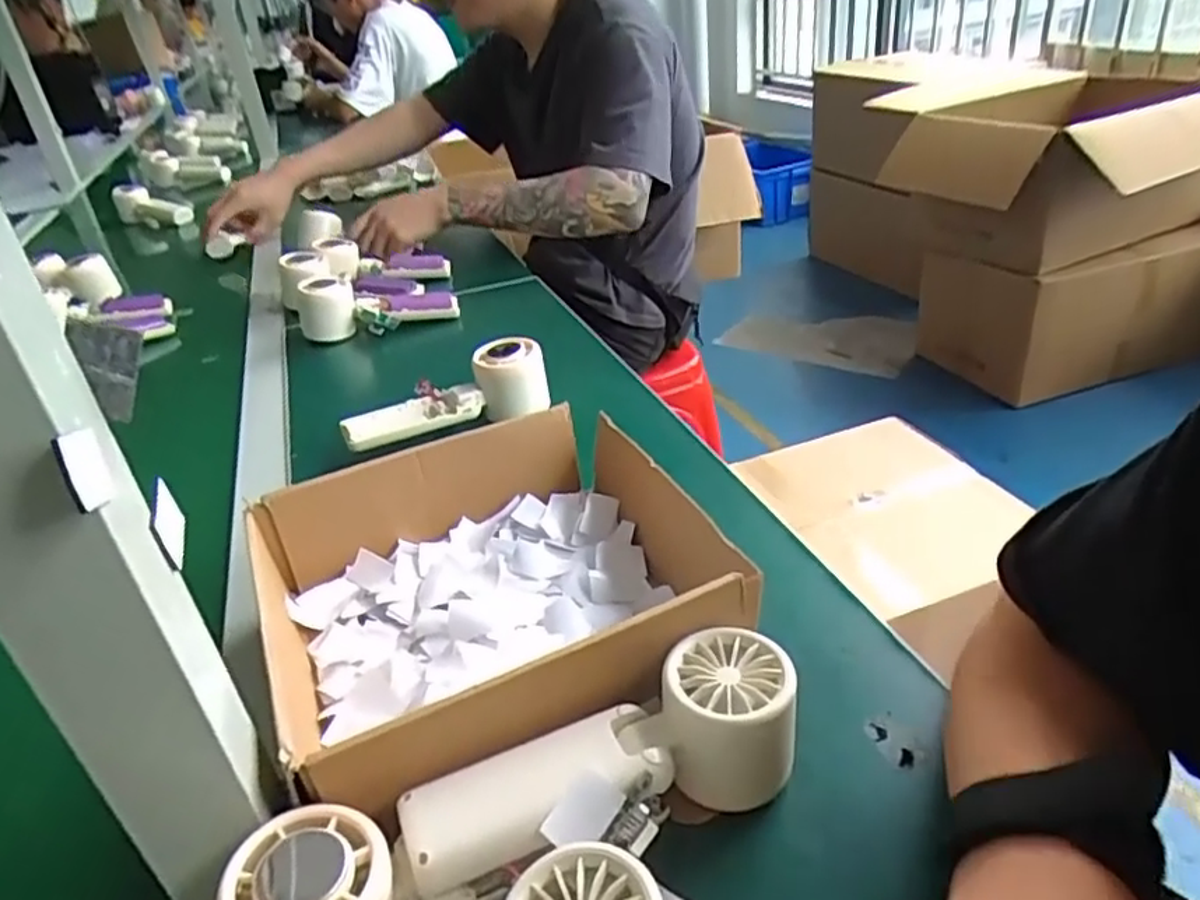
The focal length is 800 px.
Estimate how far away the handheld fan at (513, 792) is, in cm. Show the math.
Edges: (397, 808), (796, 702)
Actual size ~ 16.7 cm
Size in the image = sqrt((796 - 397)**2 + (808 - 702)**2) = 413 px
Distance from the camera = focal length * actual size / size in the image = 800 * 16.7 / 413 = 32.3 cm
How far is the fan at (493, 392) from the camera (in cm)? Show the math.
Edges: (339, 424), (545, 373)
Actual size ~ 17.1 cm
Size in the image = sqrt((545 - 339)**2 + (424 - 373)**2) = 212 px
Distance from the camera = focal length * actual size / size in the image = 800 * 17.1 / 212 = 64.5 cm
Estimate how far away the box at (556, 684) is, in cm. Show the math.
Edges: (282, 766), (726, 538)
Actual size ~ 26.6 cm
Size in the image = sqrt((726 - 282)**2 + (766 - 538)**2) = 499 px
Distance from the camera = focal length * actual size / size in the image = 800 * 26.6 / 499 = 42.6 cm
